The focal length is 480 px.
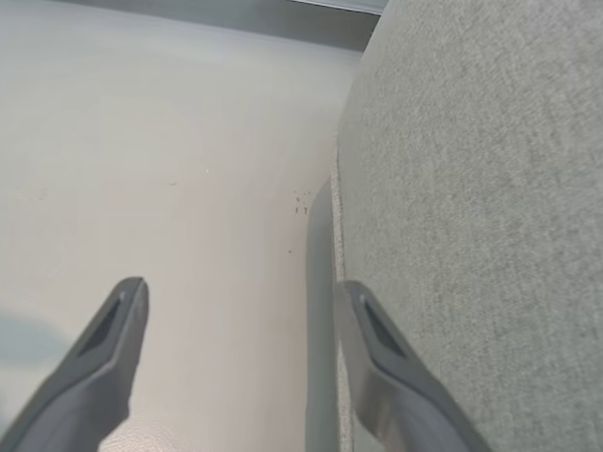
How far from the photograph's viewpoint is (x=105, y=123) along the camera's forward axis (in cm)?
50.8

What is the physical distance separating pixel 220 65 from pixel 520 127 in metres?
0.503

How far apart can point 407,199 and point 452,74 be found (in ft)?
0.172

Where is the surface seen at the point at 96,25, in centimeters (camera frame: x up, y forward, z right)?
(25.7, 60.6, -26.0)

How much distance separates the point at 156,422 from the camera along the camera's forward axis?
1.102 feet

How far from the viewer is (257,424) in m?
0.355

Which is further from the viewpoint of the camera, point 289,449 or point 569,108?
point 289,449

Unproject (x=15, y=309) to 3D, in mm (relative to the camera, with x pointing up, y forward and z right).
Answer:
(-68, 361, -238)

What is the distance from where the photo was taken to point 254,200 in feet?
1.607

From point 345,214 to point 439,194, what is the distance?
0.118 m

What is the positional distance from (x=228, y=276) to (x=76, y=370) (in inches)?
13.95

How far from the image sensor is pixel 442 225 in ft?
0.624

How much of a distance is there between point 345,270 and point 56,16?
21.52 inches

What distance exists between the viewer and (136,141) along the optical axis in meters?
0.503

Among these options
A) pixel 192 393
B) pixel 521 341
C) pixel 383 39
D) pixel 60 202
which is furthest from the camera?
pixel 60 202

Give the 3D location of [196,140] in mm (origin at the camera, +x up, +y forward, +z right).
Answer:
(94, 523, -115)

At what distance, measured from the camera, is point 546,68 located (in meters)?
0.166

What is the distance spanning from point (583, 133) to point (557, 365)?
64mm

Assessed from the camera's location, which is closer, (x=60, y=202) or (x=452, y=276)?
(x=452, y=276)

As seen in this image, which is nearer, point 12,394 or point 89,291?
point 12,394

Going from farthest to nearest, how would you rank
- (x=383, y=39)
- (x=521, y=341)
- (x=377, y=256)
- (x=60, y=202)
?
(x=60, y=202), (x=383, y=39), (x=377, y=256), (x=521, y=341)

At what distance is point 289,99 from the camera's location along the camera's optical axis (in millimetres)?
596

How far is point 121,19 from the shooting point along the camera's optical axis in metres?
0.624
